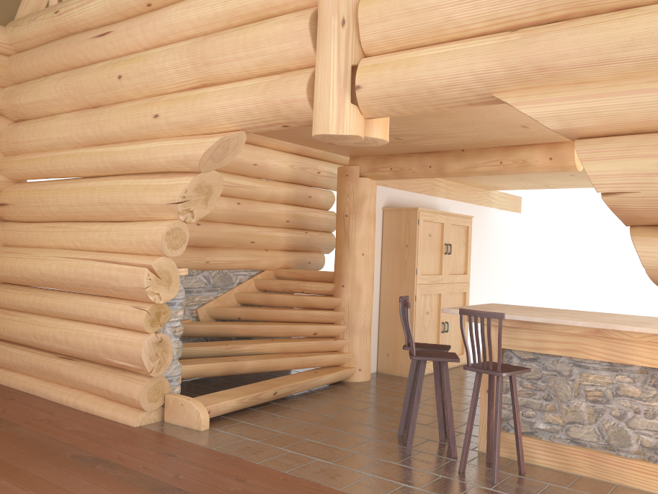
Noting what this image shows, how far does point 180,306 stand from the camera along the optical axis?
6.49m

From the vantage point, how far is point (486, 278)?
1250 cm

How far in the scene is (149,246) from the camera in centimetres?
616

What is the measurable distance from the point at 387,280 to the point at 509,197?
514 cm

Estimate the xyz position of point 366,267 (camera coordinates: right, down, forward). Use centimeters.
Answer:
(51, 28, 872)

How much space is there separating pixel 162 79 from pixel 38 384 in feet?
12.1

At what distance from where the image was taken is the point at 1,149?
7.87 metres

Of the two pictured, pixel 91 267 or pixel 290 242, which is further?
pixel 290 242

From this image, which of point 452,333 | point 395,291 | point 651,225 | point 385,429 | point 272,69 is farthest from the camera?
point 452,333

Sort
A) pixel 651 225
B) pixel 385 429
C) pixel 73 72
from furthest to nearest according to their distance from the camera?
pixel 73 72 → pixel 385 429 → pixel 651 225

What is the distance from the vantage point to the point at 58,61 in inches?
285

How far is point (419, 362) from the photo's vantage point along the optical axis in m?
5.82

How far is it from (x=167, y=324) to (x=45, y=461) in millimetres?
1777

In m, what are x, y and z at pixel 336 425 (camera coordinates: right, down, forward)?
(0.08, 1.79, 6.38)

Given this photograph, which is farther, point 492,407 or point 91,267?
point 91,267

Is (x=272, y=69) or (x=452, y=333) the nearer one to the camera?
(x=272, y=69)

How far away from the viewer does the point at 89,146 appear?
6873 mm

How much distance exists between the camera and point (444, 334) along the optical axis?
9.75 metres

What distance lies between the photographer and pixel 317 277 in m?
9.08

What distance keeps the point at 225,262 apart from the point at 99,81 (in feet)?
9.52

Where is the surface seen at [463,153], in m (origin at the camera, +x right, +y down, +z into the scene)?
(1.63, -1.14, 7.79)

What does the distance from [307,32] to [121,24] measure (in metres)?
2.59

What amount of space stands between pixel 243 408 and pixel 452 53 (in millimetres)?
4269
